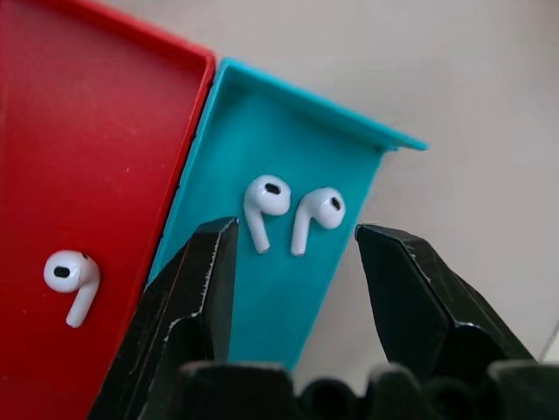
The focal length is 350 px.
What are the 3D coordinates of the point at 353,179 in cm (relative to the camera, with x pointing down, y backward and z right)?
(-1.2, -14.7, 3.3)

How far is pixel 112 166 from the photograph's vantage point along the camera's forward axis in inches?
5.20

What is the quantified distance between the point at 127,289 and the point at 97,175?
48mm

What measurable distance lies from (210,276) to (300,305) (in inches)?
3.60

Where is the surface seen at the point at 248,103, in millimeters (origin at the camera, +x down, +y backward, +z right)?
(-40, -131, -10)

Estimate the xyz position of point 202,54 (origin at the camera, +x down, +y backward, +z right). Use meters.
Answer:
(-0.053, -0.118, -0.025)

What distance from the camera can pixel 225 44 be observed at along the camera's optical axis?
4.97 inches

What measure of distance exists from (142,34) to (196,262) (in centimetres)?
8.9

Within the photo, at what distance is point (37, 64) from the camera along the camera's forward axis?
0.395 ft

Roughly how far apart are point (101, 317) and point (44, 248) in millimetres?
36

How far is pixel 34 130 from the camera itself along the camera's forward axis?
0.412 ft

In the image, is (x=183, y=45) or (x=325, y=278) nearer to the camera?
(x=183, y=45)

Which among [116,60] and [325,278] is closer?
[116,60]

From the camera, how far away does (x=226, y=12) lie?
0.124 metres

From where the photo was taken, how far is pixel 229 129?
0.133 meters

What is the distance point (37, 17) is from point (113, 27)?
2.6cm

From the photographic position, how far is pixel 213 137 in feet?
0.433

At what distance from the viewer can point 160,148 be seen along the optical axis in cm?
13.4

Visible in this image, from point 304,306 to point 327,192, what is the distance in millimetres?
51

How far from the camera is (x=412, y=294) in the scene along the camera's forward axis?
0.231 feet
